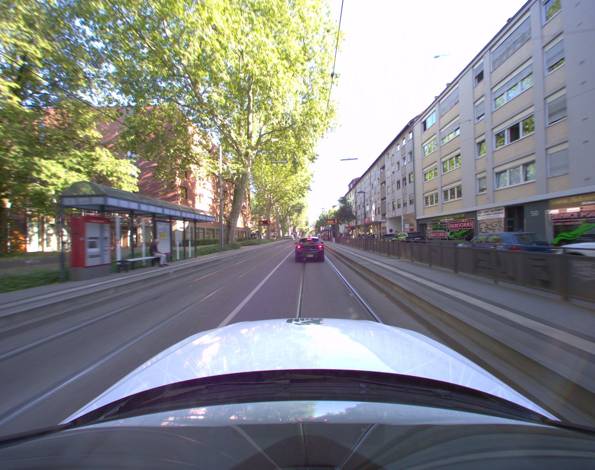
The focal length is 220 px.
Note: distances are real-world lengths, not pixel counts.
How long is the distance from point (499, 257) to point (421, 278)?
176 cm

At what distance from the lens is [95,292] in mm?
5224

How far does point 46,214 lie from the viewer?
51.2 feet

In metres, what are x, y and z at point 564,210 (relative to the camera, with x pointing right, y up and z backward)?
(16.01, 1.42, -13.56)

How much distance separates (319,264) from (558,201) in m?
13.4

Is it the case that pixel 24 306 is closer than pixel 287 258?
Yes

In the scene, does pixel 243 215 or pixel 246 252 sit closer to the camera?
pixel 246 252

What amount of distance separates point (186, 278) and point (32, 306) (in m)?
4.22

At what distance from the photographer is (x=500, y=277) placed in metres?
5.26

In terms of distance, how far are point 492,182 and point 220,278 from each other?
1922 cm

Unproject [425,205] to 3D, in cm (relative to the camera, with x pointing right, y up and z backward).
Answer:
(1414, 318, -2553)

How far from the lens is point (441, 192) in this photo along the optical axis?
22178 mm

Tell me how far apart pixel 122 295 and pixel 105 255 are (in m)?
2.77

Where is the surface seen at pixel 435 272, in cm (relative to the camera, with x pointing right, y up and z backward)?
(407, -117, -675)

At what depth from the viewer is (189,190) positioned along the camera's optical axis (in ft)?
119

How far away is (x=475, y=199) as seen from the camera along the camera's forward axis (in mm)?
17733

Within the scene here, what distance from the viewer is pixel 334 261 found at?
41.9ft

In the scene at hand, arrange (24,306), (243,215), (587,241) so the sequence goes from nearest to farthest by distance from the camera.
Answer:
(24,306) < (587,241) < (243,215)

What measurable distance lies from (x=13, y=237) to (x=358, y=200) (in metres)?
56.4

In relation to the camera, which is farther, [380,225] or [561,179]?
[380,225]

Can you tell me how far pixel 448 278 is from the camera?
5.89 metres

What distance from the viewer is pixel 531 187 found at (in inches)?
526

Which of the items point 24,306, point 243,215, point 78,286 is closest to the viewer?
point 24,306
